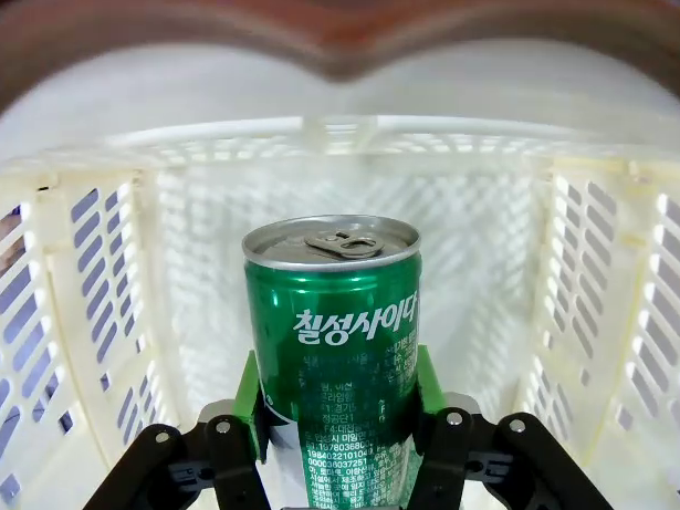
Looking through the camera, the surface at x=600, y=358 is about 15.1 centimeters away.
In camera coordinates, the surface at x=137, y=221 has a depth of 21.1 centimeters.
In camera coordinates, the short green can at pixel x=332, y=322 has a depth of 9.9 centimeters.
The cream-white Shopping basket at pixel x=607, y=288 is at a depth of 15.0 centimeters.
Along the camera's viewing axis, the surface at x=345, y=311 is 9.9 centimeters out.
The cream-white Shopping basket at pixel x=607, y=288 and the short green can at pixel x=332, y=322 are 13.1 centimeters apart.
